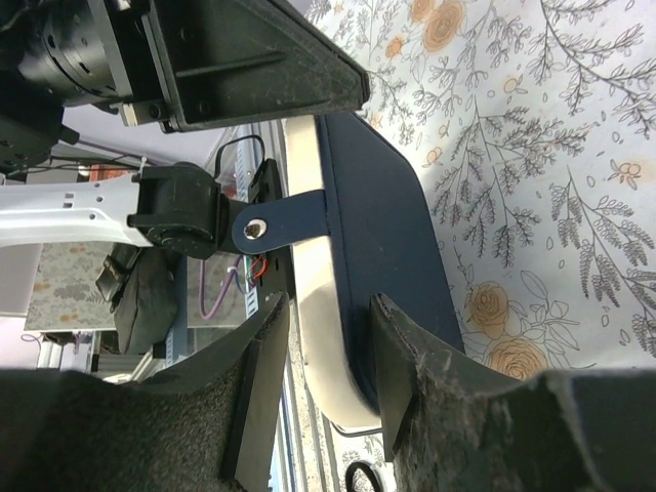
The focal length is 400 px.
Question: What's the z-distance of the spot at pixel [84, 167] from the camera?
Answer: I'd estimate 687 mm.

Question: What's the z-distance of the spot at pixel [402, 92] from the camera?
Answer: I'd estimate 337 mm.

Question: What's the z-distance of the spot at pixel [531, 50] from the camera?
Answer: I'd estimate 243 mm.

Question: What's the z-distance of the spot at pixel [566, 232] from the camera?
Answer: I'd estimate 209 mm.

